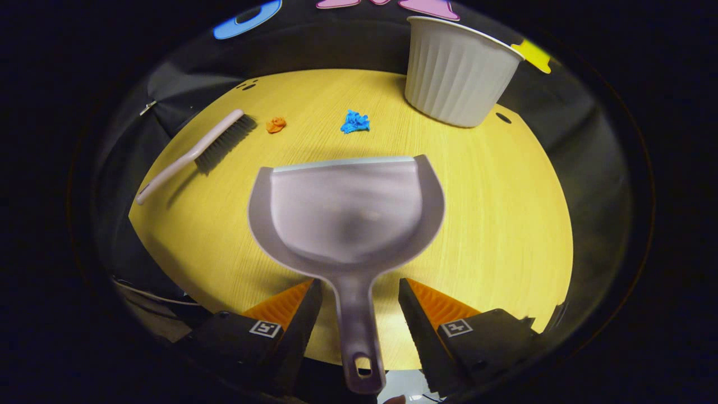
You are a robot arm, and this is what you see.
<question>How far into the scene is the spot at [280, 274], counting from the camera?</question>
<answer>Estimated at 17 cm.</answer>
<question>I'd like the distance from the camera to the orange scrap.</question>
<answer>I'd estimate 26 cm.</answer>
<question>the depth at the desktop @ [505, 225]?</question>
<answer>Its depth is about 20 cm.</answer>
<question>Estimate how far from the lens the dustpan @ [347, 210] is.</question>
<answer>Maybe 19 cm.</answer>
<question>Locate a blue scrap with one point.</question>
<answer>[354, 120]</answer>
